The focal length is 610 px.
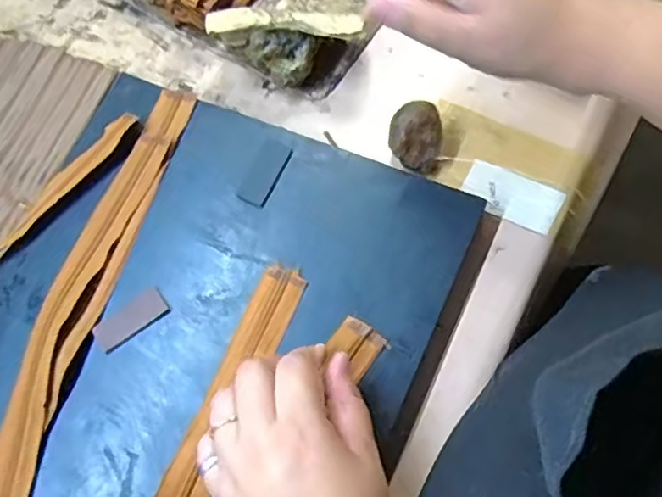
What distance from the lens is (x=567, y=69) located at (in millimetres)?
340

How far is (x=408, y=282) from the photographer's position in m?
0.401

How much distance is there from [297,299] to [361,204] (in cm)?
8.0

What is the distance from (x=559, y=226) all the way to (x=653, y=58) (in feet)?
0.437

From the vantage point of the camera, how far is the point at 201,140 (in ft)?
1.463

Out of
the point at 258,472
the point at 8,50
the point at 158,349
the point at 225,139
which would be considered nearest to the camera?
the point at 258,472

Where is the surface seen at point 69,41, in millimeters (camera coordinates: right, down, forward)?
(-221, -175, 516)

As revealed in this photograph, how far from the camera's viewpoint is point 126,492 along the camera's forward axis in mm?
370

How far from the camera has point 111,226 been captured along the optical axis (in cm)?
42.1

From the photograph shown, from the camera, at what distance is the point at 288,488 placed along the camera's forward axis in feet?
0.939

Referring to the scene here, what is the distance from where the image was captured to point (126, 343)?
0.401 m

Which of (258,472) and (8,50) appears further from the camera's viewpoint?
(8,50)

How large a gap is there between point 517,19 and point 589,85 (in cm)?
5.7

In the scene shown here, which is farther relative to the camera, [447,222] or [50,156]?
[50,156]

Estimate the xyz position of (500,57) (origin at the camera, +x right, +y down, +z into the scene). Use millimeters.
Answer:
(95, -107, 341)

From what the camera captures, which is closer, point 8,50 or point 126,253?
point 126,253

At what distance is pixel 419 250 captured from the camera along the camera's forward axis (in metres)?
0.408

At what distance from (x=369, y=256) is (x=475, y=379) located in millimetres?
106

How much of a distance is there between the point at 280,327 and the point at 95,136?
212 millimetres

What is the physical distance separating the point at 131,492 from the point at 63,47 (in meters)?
0.362

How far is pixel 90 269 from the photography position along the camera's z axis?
410 millimetres

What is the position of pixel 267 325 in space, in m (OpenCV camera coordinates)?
(-0.041, 0.049, 0.390)

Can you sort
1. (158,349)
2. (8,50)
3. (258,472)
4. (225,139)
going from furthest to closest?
1. (8,50)
2. (225,139)
3. (158,349)
4. (258,472)
